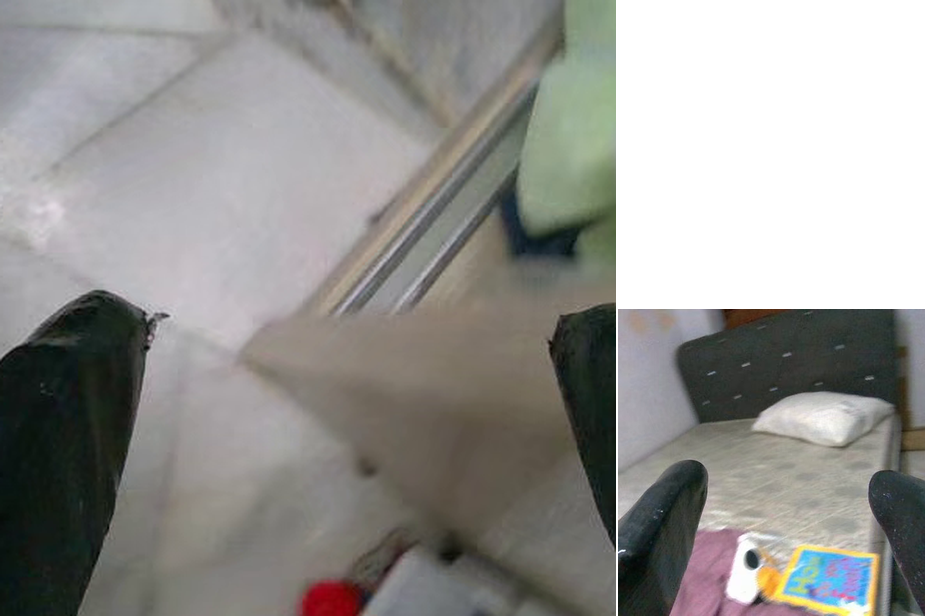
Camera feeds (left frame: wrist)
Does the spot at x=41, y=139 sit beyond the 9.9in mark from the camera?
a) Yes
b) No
a) Yes
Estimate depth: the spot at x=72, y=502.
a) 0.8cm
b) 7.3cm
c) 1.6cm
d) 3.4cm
b) 7.3cm
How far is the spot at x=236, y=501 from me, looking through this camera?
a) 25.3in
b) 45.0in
a) 25.3in
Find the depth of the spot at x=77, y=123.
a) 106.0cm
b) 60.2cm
b) 60.2cm
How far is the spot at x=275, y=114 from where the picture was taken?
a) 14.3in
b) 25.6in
b) 25.6in
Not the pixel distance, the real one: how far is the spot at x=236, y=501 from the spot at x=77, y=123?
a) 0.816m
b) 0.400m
b) 0.400m
